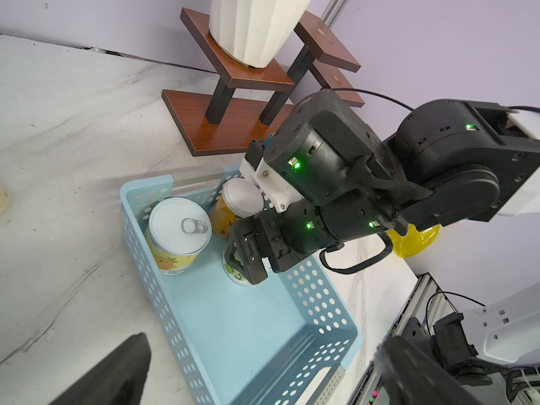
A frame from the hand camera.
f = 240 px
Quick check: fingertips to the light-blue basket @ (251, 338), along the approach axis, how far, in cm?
16.4 centimeters
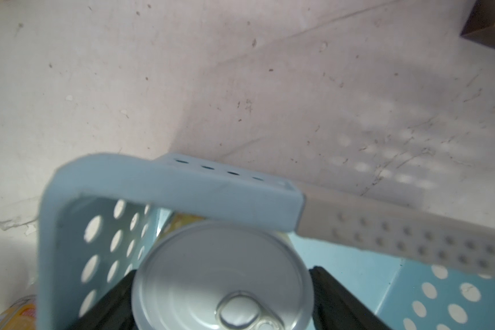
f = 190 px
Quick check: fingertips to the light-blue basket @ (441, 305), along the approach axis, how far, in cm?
1.2 centimeters
